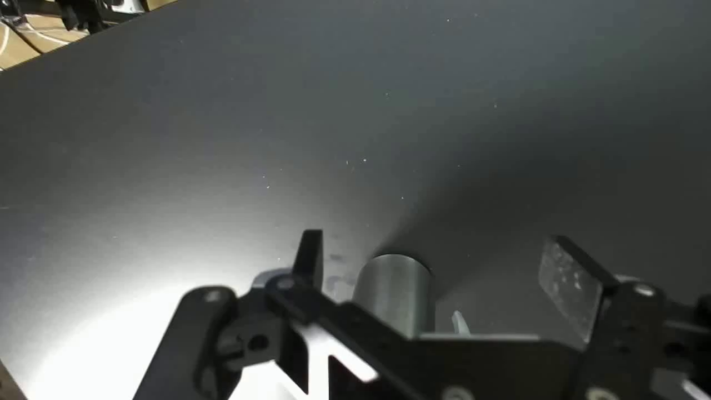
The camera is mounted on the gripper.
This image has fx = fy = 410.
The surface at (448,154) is 0 cm above the table.
